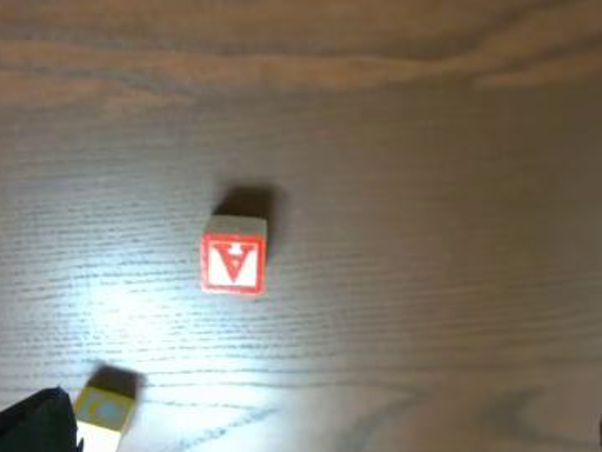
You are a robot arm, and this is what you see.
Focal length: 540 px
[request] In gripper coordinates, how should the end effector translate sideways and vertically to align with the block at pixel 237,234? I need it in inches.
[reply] left: 1.8 inches / down: 1.4 inches
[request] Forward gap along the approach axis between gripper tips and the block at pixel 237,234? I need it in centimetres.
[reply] 16.0 centimetres
